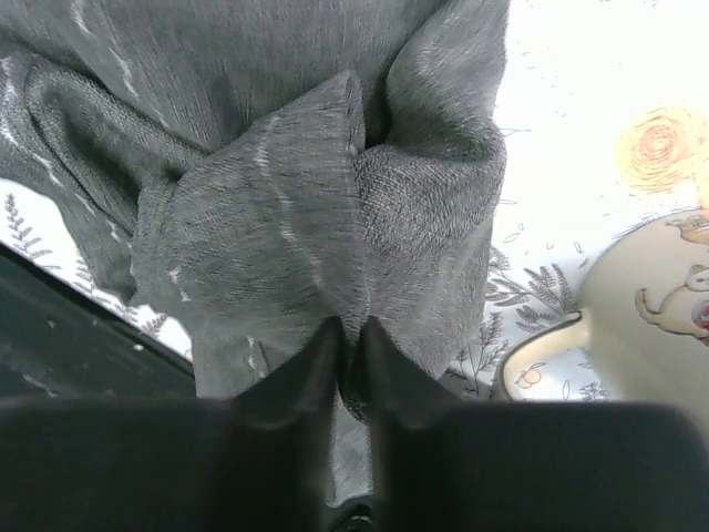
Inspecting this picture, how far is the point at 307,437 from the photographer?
0.064 meters

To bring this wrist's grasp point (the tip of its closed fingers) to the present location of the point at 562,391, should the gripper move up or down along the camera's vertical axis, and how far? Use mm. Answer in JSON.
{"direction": "down", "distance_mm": 48}

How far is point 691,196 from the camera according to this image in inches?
7.71

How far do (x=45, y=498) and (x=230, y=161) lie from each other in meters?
0.125

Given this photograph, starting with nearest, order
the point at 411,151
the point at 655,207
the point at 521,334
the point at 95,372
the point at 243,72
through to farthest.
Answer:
1. the point at 411,151
2. the point at 243,72
3. the point at 655,207
4. the point at 521,334
5. the point at 95,372

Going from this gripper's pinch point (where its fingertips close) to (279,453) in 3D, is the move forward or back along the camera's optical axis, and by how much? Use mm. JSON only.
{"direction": "back", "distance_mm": 102}

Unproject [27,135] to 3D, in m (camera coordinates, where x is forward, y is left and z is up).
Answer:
(0.174, 0.133, 0.055)

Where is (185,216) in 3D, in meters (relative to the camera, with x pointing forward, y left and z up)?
(0.149, 0.058, 0.019)

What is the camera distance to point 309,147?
0.136 metres

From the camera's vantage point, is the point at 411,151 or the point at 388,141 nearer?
the point at 411,151

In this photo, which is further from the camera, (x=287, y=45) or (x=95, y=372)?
(x=95, y=372)

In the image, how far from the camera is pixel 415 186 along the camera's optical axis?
140mm

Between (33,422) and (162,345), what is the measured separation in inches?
9.10

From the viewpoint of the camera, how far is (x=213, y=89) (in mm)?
172

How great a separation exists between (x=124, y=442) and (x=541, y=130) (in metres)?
0.200

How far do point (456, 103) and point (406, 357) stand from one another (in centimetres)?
9.6

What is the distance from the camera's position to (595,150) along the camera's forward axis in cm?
19.1

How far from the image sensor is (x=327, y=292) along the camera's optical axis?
13.7 cm

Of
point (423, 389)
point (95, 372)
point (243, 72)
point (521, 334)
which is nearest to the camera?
point (423, 389)

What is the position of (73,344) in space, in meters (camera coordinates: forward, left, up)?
(0.250, 0.163, -0.043)

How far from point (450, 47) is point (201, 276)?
120 millimetres

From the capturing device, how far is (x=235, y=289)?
14.8 centimetres

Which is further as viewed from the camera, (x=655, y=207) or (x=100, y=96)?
(x=655, y=207)

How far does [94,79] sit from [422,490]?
0.192m

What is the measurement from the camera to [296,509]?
6.5cm

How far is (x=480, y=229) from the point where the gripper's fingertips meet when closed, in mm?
57

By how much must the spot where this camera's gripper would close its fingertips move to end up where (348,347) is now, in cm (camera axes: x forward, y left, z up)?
(-1.9, 0.1, -0.4)
